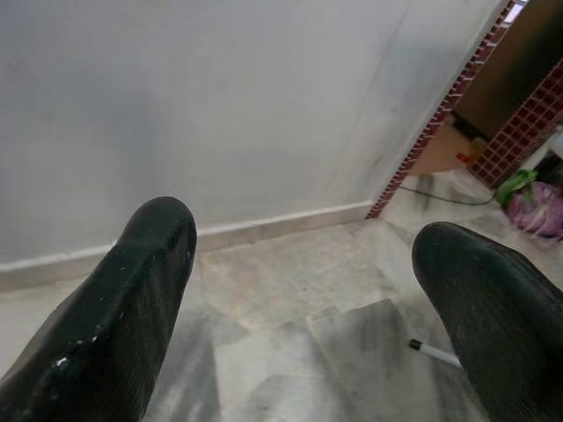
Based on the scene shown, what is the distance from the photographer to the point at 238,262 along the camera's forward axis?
1036 mm

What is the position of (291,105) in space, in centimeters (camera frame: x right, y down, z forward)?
(2.1, -23.9, 81.1)

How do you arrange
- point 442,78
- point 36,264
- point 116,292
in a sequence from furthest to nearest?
1. point 442,78
2. point 36,264
3. point 116,292

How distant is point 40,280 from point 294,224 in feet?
2.26

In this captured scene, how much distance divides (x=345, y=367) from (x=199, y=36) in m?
0.82

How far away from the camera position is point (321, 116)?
87.6 cm

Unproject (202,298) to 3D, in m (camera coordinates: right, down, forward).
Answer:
(-0.206, 0.225, 0.930)

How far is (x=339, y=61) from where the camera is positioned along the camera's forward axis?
78.7cm

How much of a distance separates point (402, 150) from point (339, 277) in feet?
1.49

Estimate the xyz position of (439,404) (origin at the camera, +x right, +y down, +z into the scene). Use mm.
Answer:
(405, 498, 919)

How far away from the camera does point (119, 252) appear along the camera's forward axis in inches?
2.80

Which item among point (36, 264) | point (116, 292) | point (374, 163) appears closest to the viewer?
point (116, 292)

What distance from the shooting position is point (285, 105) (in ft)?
2.63

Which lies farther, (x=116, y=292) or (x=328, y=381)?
(x=328, y=381)

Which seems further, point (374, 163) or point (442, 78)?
point (374, 163)

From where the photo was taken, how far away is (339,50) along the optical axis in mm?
765

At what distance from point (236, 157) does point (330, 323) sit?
0.52m

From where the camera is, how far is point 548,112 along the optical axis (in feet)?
4.86

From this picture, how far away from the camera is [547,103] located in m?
1.48

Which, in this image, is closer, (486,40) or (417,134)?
(486,40)

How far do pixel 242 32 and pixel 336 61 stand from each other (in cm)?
24.2

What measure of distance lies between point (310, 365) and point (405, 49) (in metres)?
0.81

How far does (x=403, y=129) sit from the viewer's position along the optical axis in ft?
3.51
